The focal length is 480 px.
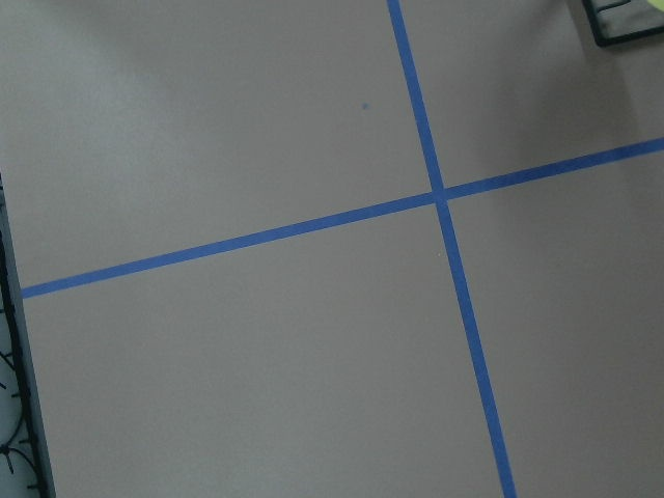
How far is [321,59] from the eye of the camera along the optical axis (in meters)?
0.43

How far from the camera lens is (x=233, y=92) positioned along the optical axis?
0.44 metres

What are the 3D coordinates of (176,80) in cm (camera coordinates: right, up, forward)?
(-14.4, 15.9, 44.8)

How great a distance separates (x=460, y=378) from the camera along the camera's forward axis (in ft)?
1.32

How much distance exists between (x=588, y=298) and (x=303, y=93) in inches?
11.65

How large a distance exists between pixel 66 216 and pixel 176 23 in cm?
21.0

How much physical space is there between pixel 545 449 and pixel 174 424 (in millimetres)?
319

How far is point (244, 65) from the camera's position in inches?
17.27

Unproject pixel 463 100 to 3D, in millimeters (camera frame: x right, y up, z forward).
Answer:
(111, 128, 408)

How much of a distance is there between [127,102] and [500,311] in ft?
1.27

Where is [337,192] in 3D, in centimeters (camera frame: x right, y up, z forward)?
(0.5, 5.1, 42.2)

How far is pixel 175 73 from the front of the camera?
1.471ft

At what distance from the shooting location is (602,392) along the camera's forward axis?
385mm

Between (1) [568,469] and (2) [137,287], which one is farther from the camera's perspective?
(2) [137,287]

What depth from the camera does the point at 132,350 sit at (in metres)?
0.45

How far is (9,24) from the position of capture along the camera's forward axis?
478mm

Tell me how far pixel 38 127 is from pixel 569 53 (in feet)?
1.60

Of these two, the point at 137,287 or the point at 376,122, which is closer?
the point at 376,122

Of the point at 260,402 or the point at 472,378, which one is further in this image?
the point at 260,402

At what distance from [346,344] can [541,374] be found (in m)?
0.16

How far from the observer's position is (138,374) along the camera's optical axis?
0.44m
